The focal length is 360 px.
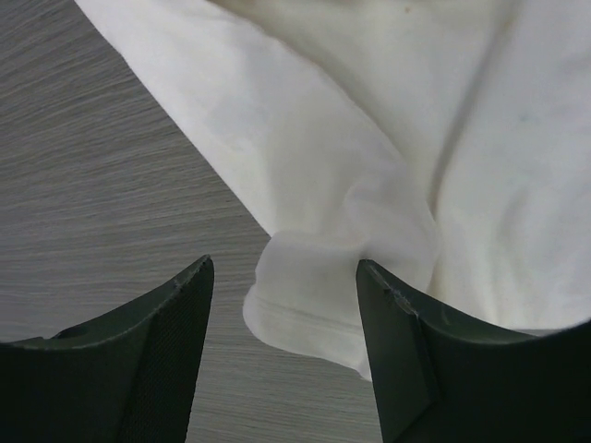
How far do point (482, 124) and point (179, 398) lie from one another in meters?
0.164

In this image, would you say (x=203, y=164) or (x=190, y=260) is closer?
(x=203, y=164)

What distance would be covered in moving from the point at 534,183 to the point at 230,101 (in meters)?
0.162

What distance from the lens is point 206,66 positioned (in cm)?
20.1

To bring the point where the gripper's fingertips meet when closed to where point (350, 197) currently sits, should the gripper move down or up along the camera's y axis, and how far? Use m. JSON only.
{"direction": "up", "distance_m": 0.031}

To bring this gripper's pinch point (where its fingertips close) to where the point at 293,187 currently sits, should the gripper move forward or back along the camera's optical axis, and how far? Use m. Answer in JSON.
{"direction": "forward", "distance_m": 0.063}

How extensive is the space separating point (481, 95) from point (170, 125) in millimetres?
185

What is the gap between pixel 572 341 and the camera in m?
0.042

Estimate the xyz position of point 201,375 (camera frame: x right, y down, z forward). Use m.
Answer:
(-0.075, 0.120, 0.286)

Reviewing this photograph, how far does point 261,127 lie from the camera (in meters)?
0.210

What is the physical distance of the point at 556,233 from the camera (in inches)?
6.40

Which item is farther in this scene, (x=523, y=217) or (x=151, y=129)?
(x=151, y=129)

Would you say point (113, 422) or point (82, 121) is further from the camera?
point (82, 121)

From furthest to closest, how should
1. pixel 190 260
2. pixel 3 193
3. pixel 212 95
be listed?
pixel 3 193
pixel 190 260
pixel 212 95

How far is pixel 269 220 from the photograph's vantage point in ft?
0.729

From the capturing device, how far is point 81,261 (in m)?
0.315

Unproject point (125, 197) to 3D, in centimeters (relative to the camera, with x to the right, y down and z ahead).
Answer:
(-13.0, -2.0, 27.3)

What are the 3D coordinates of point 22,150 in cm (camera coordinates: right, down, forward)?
(-23.9, -6.3, 31.3)

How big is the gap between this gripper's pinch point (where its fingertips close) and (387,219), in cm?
5.2

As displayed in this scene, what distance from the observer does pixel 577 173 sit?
0.154 metres

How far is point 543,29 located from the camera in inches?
5.77

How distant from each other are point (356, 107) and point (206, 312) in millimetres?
119

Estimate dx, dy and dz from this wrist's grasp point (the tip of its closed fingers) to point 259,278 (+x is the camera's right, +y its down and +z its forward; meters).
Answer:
(-0.012, 0.005, 0.004)

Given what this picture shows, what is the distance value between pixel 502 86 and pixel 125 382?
0.580 feet

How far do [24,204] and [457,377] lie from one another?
0.388m

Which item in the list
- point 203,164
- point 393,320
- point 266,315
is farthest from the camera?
point 203,164

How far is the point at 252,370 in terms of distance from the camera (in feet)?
0.861
